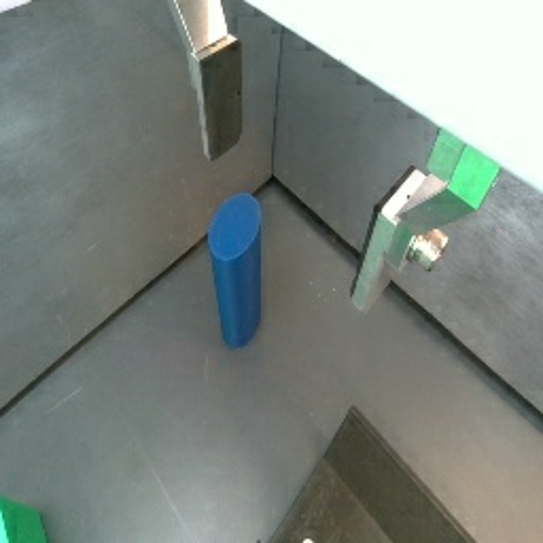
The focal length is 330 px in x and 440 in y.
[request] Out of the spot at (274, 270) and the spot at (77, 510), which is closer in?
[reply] the spot at (77, 510)
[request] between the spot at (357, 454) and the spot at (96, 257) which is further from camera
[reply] the spot at (96, 257)
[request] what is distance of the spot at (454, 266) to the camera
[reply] approximately 30.7 cm
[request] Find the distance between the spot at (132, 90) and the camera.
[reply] approximately 32.3 cm
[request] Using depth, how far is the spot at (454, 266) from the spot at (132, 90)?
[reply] approximately 33.3 cm
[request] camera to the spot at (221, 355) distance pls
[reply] approximately 31.0 cm
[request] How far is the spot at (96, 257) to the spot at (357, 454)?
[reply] approximately 26.2 cm
